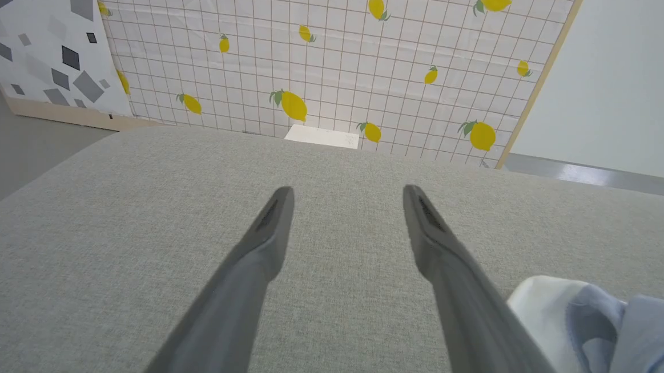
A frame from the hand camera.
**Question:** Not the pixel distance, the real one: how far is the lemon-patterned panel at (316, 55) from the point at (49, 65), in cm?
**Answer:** 94.4

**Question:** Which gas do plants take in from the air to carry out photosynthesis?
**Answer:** Plants take in carbon dioxide for photosynthesis.

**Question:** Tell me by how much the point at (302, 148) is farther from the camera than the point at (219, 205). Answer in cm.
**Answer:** 11.8

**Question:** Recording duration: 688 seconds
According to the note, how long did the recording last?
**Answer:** 688 seconds

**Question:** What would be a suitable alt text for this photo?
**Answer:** A robot gripper reaches over a mostly bare grey surface, with a lemon-print panel standing behind it.

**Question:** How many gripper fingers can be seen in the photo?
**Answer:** Two fingers

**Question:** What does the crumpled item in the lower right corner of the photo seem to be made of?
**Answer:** It seems to be made of soft cloth.

